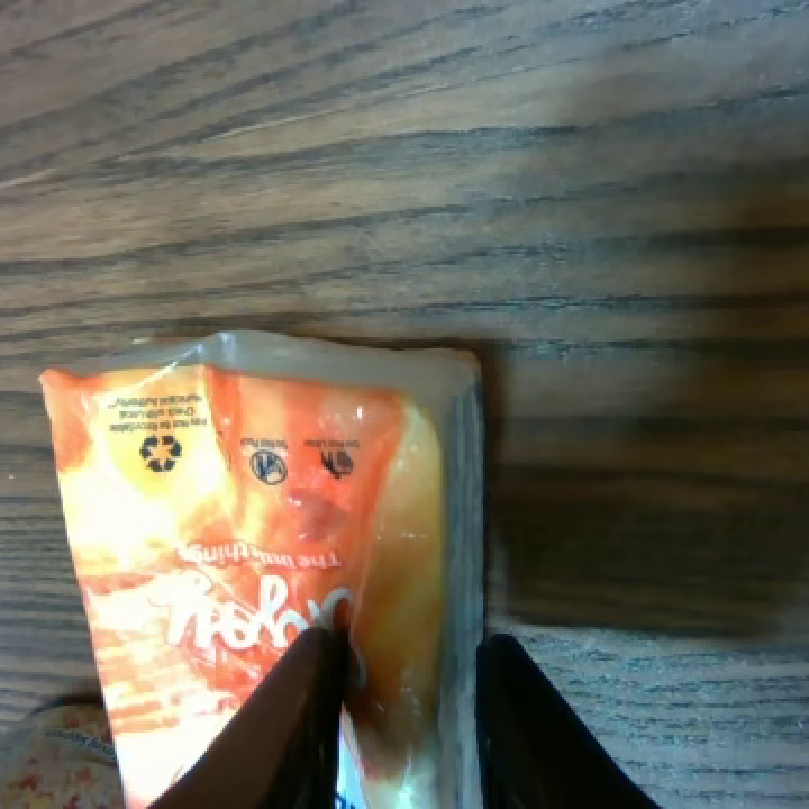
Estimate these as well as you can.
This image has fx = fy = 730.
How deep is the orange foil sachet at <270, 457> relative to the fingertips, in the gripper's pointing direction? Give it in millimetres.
10mm
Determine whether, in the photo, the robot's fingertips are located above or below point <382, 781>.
above
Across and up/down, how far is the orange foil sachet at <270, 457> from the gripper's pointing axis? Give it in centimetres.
left 1.8cm, up 2.6cm
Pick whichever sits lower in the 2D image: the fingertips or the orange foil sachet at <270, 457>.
the fingertips
